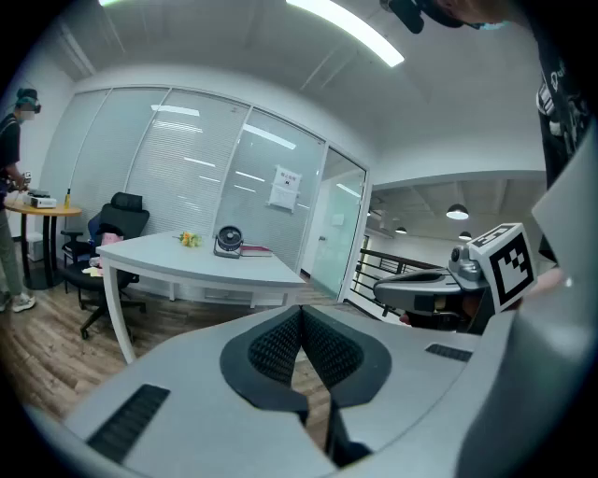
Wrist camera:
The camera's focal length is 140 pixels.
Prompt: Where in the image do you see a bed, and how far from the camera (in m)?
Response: I don't see any bed in this image.

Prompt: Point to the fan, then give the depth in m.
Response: (x=227, y=242), 0.81m

